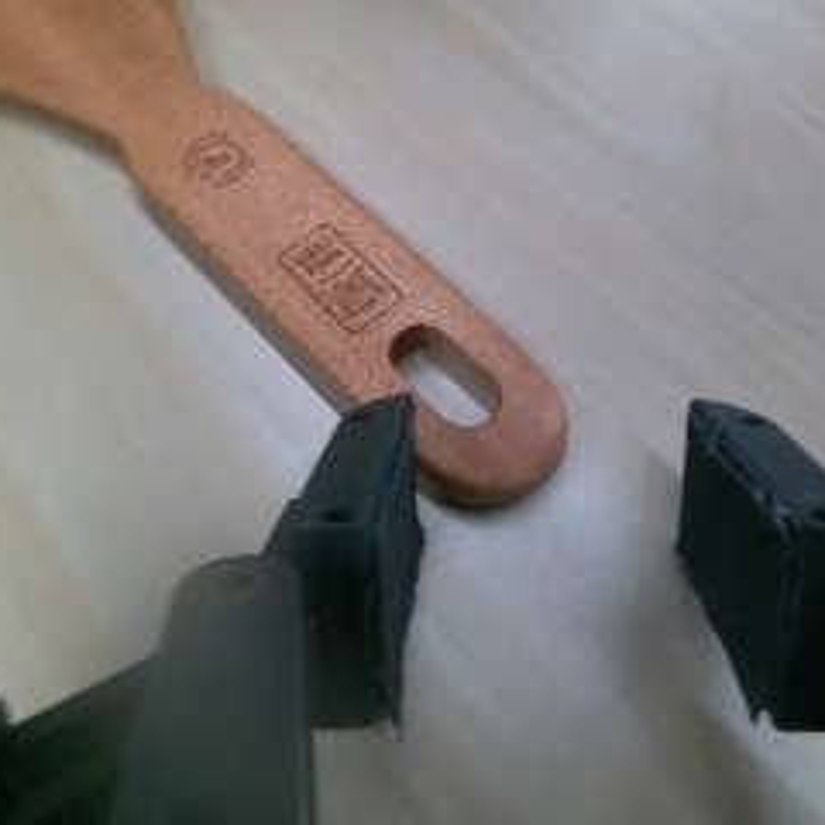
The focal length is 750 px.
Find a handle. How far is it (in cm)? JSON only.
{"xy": [352, 304], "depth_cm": 12.4}
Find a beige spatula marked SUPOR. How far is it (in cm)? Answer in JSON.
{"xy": [84, 60], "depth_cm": 14.7}
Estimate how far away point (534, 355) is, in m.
0.124
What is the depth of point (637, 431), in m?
0.119
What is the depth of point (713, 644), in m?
0.105
